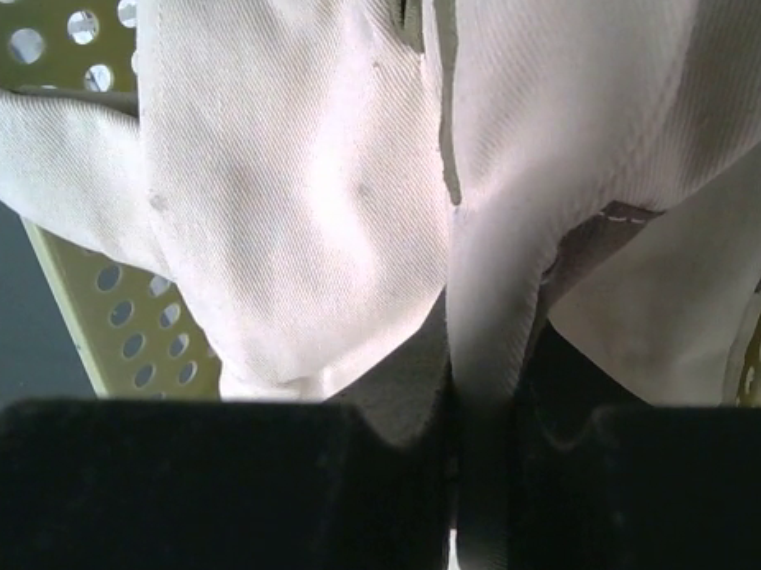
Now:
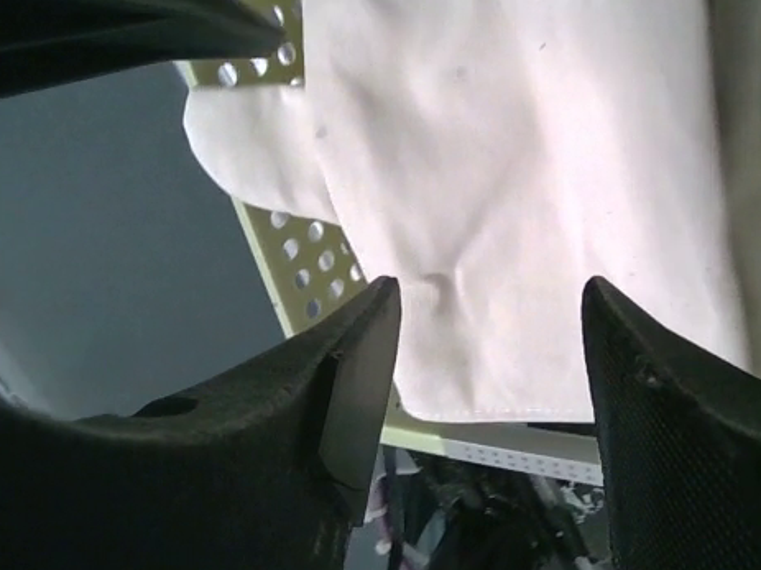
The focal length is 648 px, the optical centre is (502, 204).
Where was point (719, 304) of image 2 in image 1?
hidden
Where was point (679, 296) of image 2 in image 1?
hidden
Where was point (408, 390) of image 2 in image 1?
hidden
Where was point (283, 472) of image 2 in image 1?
on the gripper
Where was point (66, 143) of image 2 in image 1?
out of view
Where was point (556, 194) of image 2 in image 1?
hidden
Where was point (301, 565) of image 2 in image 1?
on the gripper
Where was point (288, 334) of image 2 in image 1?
[95, 379]
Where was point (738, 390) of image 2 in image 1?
on the gripper
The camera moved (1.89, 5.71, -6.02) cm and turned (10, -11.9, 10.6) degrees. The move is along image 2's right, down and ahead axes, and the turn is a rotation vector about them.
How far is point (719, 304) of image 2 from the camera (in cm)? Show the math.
In image 1: hidden, so can't triangulate
Depth: about 20.3 cm
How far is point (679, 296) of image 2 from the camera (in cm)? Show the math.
In image 1: hidden, so can't triangulate
Depth: about 20.8 cm
